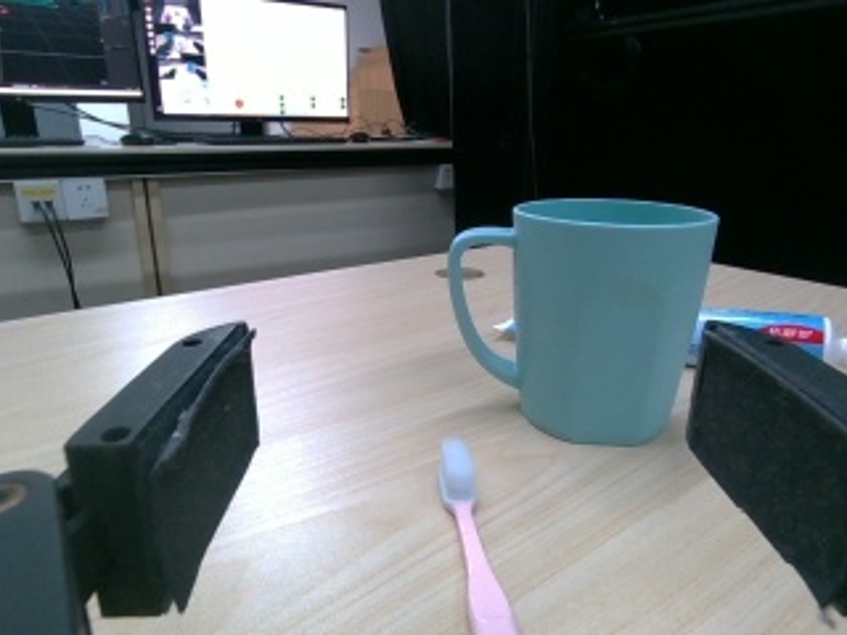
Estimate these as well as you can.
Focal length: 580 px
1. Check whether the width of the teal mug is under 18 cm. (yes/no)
yes
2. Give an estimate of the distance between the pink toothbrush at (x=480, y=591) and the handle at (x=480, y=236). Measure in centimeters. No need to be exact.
15 cm
